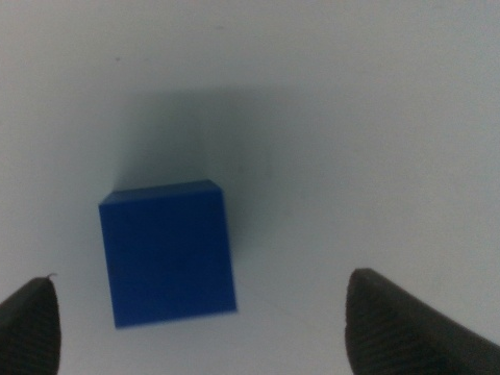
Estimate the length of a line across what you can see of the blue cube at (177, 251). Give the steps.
Real size ≈ 4.7 cm
Edges: (107, 261), (228, 244)
Size in the image = √((228 - 107)² + (261 - 244)²) = 122 px
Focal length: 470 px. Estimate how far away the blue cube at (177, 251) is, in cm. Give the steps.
Distance = focal length · real size / size in the image = 470 · 4.7 / 122 = 18.1 cm
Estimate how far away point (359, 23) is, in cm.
23.2
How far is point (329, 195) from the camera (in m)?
0.238
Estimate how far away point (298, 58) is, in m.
0.231
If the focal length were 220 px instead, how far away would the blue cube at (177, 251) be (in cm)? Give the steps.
Distance = focal length · real size / size in the image = 220 · 4.7 / 122 = 8.5 cm
